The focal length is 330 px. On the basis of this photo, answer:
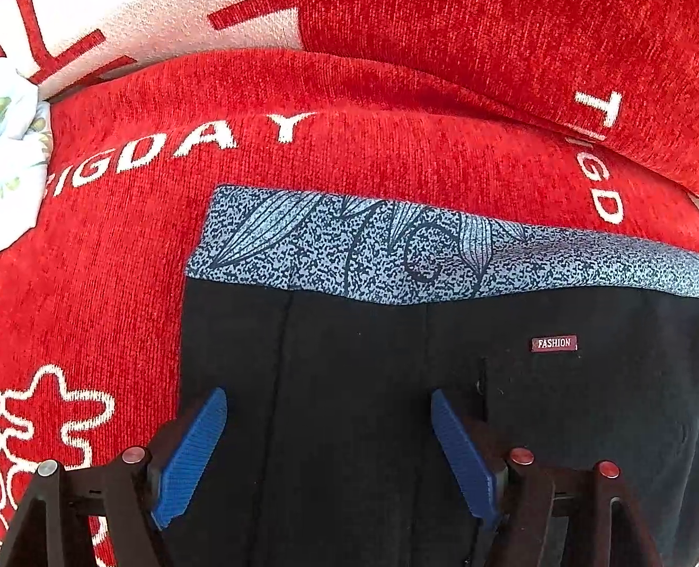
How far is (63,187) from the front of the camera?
0.150 meters

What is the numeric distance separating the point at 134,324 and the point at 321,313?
9.0 cm

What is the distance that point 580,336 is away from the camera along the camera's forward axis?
0.122 metres

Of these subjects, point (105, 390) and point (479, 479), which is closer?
point (479, 479)

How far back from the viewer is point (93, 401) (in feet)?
0.377

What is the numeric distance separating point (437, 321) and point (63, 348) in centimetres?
18.8

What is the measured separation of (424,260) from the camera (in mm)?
143

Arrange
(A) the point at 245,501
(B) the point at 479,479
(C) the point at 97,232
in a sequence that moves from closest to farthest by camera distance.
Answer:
(B) the point at 479,479 < (A) the point at 245,501 < (C) the point at 97,232

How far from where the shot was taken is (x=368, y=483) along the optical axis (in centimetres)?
10.8

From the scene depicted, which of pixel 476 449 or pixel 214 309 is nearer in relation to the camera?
pixel 476 449

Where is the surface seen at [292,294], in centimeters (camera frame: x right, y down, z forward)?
(-2.3, 0.5, 13.3)

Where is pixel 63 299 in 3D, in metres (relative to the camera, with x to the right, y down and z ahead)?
(-0.157, 0.007, 0.128)

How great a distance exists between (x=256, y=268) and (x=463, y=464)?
10.9 cm

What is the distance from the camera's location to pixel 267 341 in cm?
12.6

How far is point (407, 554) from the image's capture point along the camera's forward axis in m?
0.097

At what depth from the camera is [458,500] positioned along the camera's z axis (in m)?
0.105

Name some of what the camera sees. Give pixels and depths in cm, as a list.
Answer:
- red cushioned sofa seat (114, 259): 13.7 cm
- grey-blue patterned waistband (379, 243): 14.4 cm

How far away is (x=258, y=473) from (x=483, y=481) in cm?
8.4
